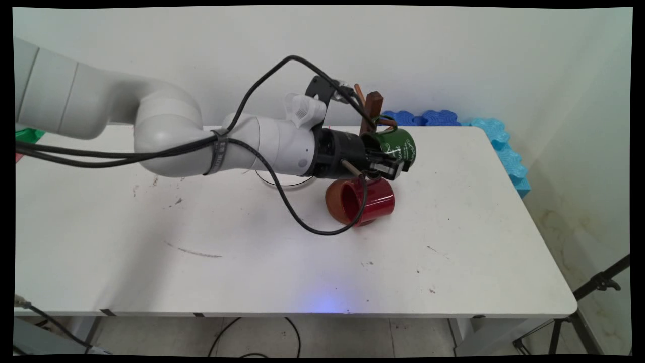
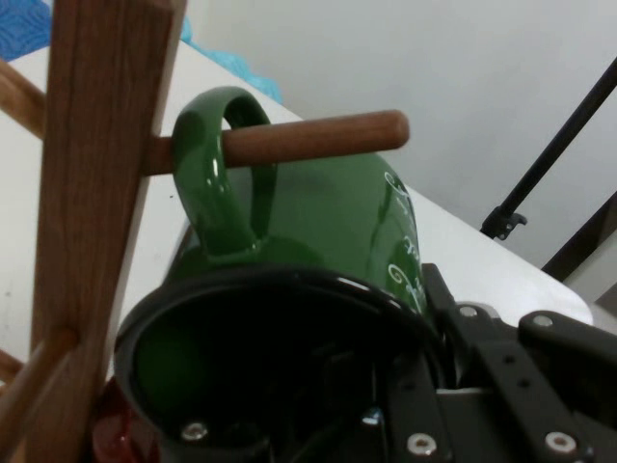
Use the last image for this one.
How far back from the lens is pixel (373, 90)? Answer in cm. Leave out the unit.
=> 89.9
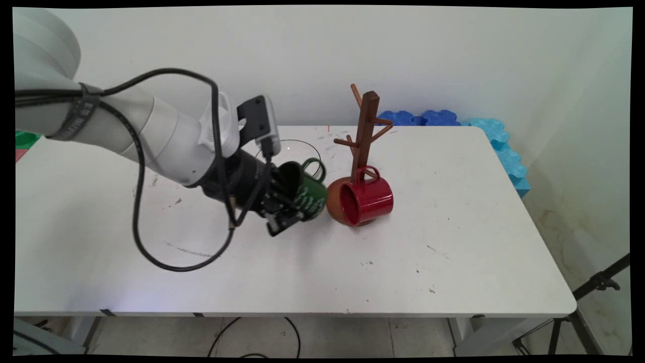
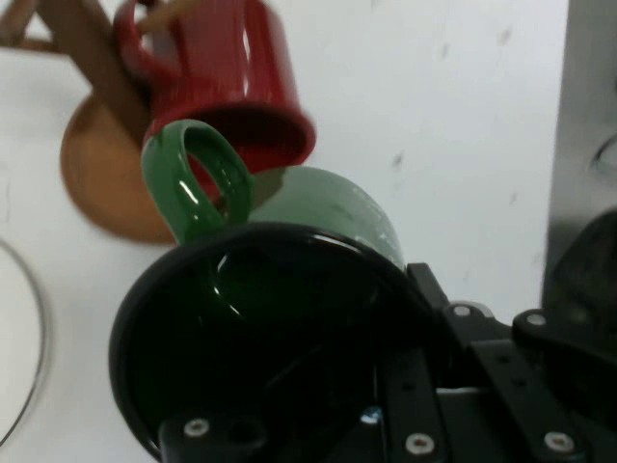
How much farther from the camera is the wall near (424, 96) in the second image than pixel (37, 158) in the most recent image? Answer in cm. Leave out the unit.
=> 46.0
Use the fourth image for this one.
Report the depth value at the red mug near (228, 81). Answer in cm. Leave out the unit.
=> 28.0
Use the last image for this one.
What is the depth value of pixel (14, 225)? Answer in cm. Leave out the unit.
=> 40.1
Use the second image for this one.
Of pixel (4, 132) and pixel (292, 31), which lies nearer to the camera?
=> pixel (4, 132)
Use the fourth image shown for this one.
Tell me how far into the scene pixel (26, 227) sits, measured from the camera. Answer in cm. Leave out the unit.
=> 40.0
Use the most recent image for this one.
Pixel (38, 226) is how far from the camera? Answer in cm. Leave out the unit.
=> 40.0
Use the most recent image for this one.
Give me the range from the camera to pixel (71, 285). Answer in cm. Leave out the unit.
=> 38.6
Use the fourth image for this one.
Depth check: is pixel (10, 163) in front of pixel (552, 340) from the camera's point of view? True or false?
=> False.
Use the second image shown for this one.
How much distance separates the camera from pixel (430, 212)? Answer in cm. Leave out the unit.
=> 58.0
